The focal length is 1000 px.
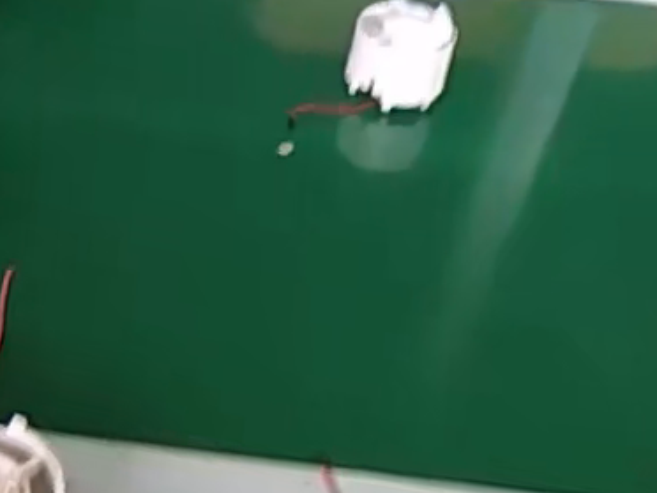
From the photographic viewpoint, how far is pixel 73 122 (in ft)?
2.49

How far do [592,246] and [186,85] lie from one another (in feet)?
1.12

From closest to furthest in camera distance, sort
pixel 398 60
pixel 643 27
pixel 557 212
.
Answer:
pixel 398 60 < pixel 643 27 < pixel 557 212

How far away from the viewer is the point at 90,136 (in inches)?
30.38

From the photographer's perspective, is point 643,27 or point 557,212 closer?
point 643,27

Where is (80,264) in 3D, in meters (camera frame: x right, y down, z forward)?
(-0.204, 0.015, 0.805)

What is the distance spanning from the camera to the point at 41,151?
2.455 ft

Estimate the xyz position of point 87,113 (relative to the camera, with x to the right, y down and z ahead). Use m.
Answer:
(-0.189, -0.104, 0.764)

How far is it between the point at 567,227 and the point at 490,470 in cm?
23.1

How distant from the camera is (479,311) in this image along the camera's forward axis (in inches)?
33.88

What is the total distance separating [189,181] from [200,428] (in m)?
0.22

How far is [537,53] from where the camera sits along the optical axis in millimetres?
729

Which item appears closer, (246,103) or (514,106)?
(514,106)

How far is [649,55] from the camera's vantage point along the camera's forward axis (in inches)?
28.39

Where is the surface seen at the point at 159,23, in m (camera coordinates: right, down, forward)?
(-0.132, -0.174, 0.766)

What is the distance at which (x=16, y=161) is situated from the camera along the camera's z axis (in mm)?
739

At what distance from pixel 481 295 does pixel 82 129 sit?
35.5 cm

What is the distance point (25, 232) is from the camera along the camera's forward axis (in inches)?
30.05

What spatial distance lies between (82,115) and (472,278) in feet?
1.13

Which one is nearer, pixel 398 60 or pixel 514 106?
pixel 398 60

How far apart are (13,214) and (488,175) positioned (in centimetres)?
36.7

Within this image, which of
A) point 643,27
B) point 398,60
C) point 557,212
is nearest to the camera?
point 398,60

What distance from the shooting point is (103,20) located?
2.430 ft
